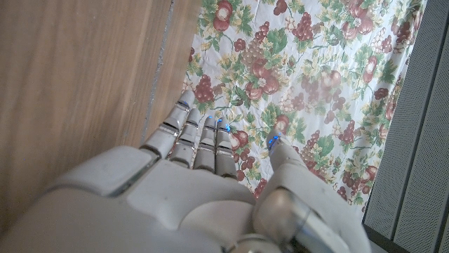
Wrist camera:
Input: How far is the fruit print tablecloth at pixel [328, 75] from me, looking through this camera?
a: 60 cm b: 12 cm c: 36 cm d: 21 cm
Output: a
